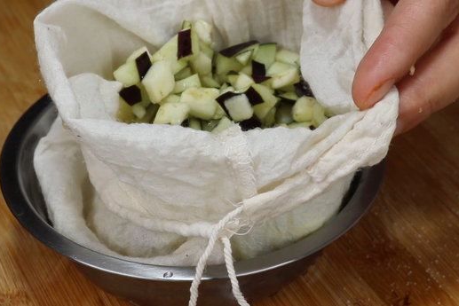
**Question:** distance the bowl rim at (150, 270) and the purple eggplant skin at (236, 49)
(Unit: m) Number only.
**Answer:** 0.115

**Question:** Estimate the camera's range to the diced eggplant at (159, 81). (Unit: m) Number only.
**Answer:** 0.339

**Question:** Now determine: the bowl rim at (150, 270) or the purple eggplant skin at (236, 49), which is farther from the camera?
**Answer:** purple eggplant skin

**Question:** The eggplant cube with purple skin at (201, 101) is how far from the camera (m)? Number only.
**Answer:** 0.339

**Question:** Can you see whether the point at (138, 107) or the point at (158, 155) is farther from the camera?
**Answer:** point at (138, 107)

**Question:** What is the distance between the camera and the point at (331, 127) (m)? Number only.
**Answer:** 0.298

**Question:** Find the depth of the point at (115, 201). (Unit: m) Number only.
**Answer:** 0.322

